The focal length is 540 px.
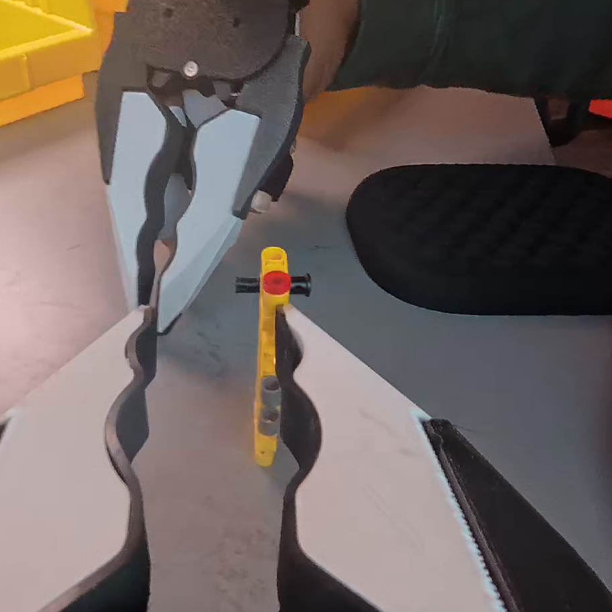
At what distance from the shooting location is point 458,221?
12.74 inches

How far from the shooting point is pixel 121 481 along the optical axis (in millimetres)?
76

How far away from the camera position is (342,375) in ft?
0.357

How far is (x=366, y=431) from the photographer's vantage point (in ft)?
0.306

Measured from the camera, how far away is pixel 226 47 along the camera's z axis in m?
0.230

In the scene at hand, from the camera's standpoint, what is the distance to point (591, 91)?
0.374 metres

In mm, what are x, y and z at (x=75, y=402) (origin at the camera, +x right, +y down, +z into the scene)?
(-43, 18, 92)

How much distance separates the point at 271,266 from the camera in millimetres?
155

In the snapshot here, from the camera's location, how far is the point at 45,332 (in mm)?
246

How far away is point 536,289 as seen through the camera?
0.973 feet
